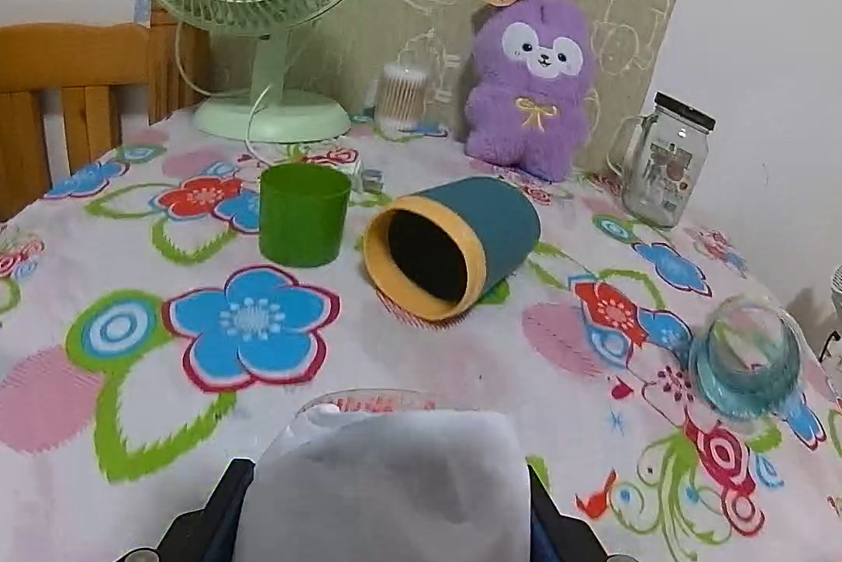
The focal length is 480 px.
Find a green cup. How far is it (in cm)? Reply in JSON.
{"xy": [293, 232], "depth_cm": 25.5}
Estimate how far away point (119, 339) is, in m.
0.202
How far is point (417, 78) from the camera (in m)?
0.485
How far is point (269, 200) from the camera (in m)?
0.246
